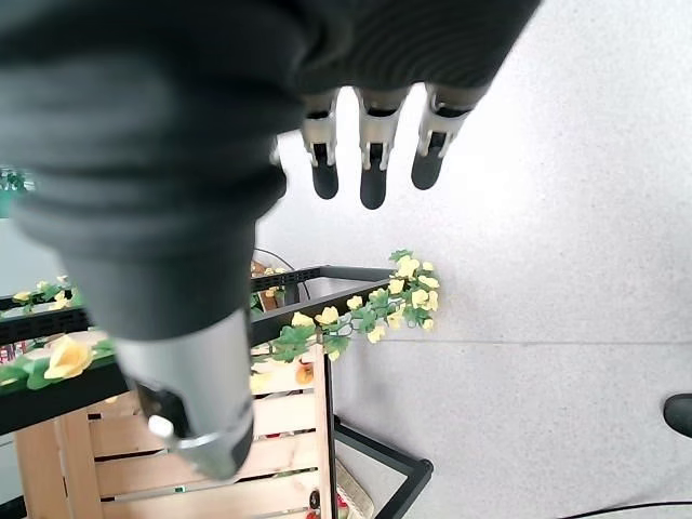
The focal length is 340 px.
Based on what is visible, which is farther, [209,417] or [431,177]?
[431,177]

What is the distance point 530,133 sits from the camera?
0.672 metres

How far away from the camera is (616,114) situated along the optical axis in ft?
1.906

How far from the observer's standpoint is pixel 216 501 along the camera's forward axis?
559 mm

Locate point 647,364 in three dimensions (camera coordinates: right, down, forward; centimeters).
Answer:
(54.7, 15.3, 58.6)

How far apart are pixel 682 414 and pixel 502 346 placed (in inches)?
11.43

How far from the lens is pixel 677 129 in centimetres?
53.1

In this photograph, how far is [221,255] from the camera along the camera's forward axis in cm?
6.3

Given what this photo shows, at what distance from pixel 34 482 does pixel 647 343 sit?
93.2 centimetres

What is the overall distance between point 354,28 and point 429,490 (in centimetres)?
106.0

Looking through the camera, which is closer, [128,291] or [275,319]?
[128,291]

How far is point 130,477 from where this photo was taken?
507 millimetres

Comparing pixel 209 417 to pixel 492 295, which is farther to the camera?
pixel 492 295

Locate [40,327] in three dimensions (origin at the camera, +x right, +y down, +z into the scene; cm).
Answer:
(-46.4, 8.2, 54.9)

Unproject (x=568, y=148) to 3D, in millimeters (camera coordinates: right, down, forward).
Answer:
(441, -236, 633)

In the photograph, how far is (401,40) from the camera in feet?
0.220

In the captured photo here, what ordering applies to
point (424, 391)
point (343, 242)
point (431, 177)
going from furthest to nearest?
point (343, 242) → point (424, 391) → point (431, 177)

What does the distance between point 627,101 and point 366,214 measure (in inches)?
22.53

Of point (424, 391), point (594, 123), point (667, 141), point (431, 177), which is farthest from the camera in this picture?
point (424, 391)

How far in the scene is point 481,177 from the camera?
0.741 metres

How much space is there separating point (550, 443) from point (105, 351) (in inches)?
31.76

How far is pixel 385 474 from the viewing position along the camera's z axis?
947 mm
